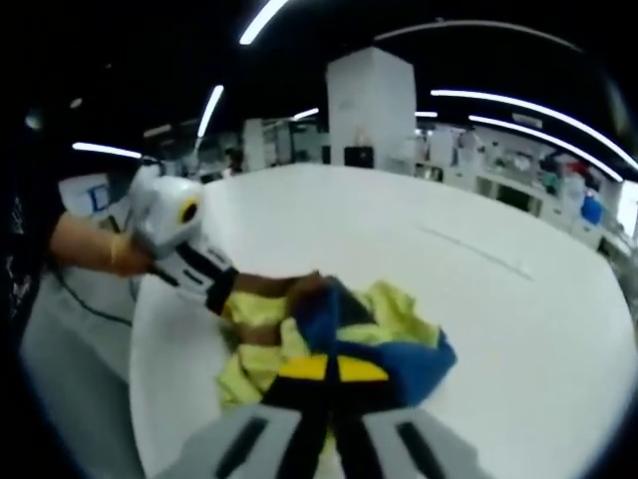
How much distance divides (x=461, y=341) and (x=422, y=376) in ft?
0.313

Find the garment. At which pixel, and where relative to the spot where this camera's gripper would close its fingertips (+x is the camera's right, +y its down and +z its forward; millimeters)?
(394, 320), offset (53, 6, 58)

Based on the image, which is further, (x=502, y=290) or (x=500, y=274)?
(x=500, y=274)

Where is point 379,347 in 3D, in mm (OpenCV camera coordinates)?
(36, 62, 130)

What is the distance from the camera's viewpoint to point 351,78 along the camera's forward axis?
2.026m

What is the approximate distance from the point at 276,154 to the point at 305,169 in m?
4.385

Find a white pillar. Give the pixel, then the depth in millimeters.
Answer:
[371,104], 2043 millimeters

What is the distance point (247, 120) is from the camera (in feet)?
14.136

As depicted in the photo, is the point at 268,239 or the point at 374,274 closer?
the point at 374,274

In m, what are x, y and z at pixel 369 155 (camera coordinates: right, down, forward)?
(0.509, -1.203, 2.266)

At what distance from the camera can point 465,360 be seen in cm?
15.7

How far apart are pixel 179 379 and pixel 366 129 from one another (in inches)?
109.06

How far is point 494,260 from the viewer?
302 millimetres

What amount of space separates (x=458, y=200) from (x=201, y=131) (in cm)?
561.4

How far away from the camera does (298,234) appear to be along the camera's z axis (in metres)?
0.423

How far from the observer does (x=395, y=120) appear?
2.200 m

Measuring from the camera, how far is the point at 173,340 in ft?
0.618

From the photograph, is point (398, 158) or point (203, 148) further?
point (203, 148)

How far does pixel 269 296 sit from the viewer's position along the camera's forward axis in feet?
0.639
